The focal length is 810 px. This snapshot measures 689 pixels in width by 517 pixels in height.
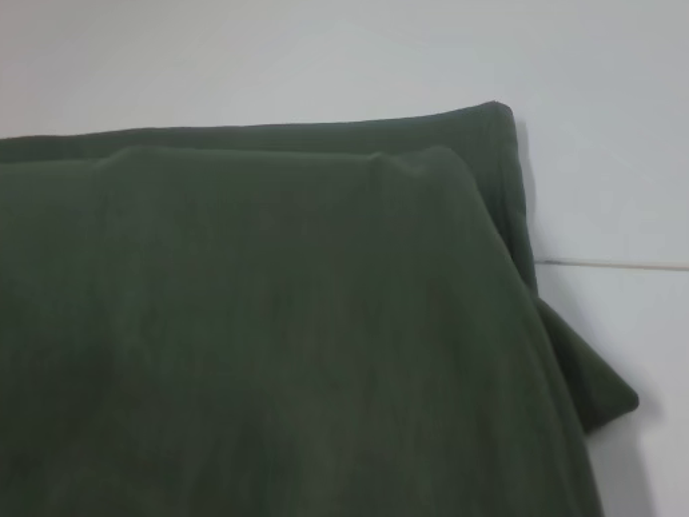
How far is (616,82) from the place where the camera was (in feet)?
1.20

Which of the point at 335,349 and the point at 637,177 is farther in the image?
the point at 637,177

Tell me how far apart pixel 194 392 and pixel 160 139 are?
15.5 centimetres

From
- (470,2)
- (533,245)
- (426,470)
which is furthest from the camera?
(470,2)

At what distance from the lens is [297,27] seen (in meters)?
0.44

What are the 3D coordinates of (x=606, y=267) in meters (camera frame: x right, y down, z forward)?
(0.092, 0.003, 0.284)

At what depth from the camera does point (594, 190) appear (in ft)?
1.03

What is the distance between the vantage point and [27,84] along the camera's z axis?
420 millimetres

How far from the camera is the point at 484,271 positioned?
0.26 meters

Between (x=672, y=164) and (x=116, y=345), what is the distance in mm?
221

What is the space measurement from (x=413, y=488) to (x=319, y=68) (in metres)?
0.25

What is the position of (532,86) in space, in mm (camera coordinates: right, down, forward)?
(86, -79, 373)

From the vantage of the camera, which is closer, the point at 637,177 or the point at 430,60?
the point at 637,177

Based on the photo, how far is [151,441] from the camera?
243 mm

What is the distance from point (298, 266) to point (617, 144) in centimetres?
14.7

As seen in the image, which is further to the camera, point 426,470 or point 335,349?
point 335,349

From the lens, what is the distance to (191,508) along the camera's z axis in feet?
0.74

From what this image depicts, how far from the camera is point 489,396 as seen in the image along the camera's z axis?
0.755 feet

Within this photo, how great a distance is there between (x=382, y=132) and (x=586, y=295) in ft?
0.39

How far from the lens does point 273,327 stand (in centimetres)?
26.6

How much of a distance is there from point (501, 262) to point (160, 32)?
10.79 inches

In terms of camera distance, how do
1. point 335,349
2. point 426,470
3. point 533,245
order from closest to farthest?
1. point 426,470
2. point 335,349
3. point 533,245

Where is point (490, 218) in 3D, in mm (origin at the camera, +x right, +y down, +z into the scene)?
(50, -14, 276)
